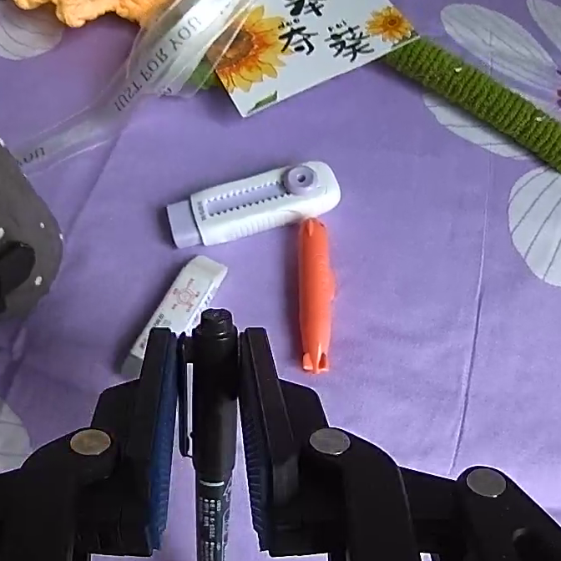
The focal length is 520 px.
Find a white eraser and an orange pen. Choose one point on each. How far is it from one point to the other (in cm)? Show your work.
White eraser: at (198, 281), depth ≈ 22.1 cm
Orange pen: at (314, 244), depth ≈ 21.9 cm
Gap in the image plane ≈ 5.3 cm
Depth gap = 22.1 - 21.9 = 0.2 cm
Straight-line distance = √(gap in the image plane² + depth gap²) = √(5.3² + 0.2²) = 5.3 cm
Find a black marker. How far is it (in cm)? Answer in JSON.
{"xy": [216, 338], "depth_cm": 10.9}
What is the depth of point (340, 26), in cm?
26.3
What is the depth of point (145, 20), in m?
0.31
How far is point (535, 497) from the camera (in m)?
0.15
